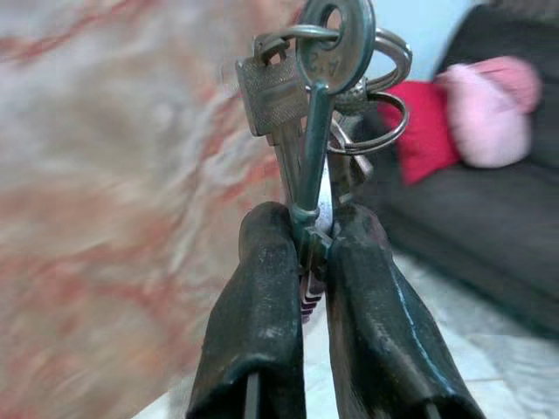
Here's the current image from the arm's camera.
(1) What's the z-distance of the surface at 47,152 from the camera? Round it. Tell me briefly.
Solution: Around 33cm.
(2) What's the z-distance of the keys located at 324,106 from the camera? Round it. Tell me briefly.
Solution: Around 8cm.
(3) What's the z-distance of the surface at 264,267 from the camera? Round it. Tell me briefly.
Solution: Around 7cm.
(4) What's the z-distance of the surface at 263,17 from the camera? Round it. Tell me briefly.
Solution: Around 45cm.
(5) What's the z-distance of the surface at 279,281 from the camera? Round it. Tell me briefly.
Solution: Around 6cm.
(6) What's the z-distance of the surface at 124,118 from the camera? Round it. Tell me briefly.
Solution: Around 37cm.
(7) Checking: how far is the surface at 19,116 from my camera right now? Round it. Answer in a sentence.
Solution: I'd estimate 30cm.
